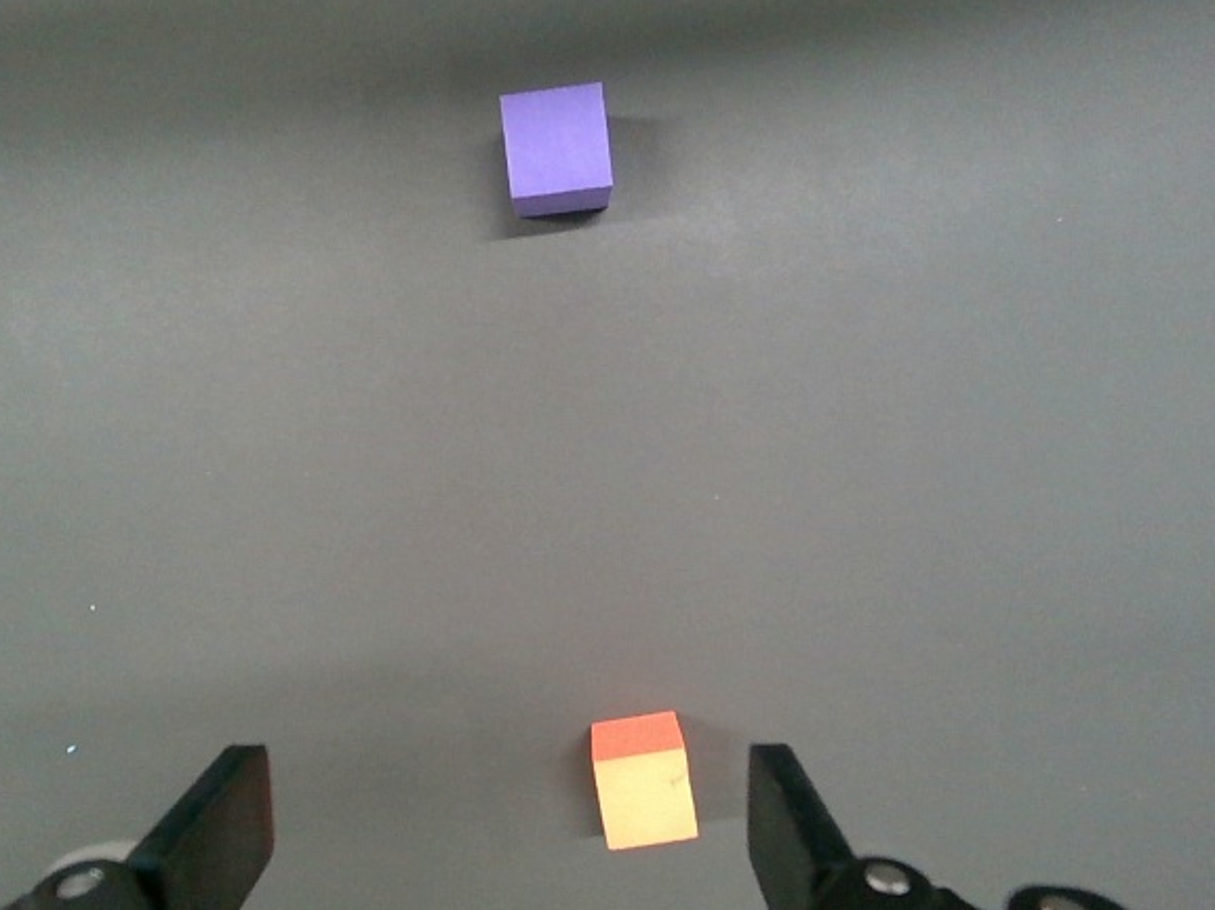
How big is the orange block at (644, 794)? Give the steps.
Physical size ≈ 8.4 cm
Opposite edges: (633, 716), (652, 843)
Apparent size = √((652 − 633)² + (843 − 716)²) = 128 px
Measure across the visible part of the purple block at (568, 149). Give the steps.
Physical size ≈ 5.9 cm
Opposite edges: (506, 156), (606, 145)
Apparent size = √((606 − 506)² + (156 − 145)²) = 101 px
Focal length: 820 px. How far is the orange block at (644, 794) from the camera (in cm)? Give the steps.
Distance = focal length × physical size / apparent size = 820 × 8.4 / 128 = 53.8 cm
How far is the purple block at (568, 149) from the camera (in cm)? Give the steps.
Distance = focal length × physical size / apparent size = 820 × 5.9 / 101 = 47.9 cm
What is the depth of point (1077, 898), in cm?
9.8
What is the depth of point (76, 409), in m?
0.57
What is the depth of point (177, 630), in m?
0.59
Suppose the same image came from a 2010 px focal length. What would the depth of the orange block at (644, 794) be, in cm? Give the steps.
Distance = focal length × physical size / apparent size = 2010 × 8.4 / 128 = 131.9 cm
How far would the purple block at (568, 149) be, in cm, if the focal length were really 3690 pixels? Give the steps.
Distance = focal length × physical size / apparent size = 3690 × 5.9 / 101 = 215.6 cm
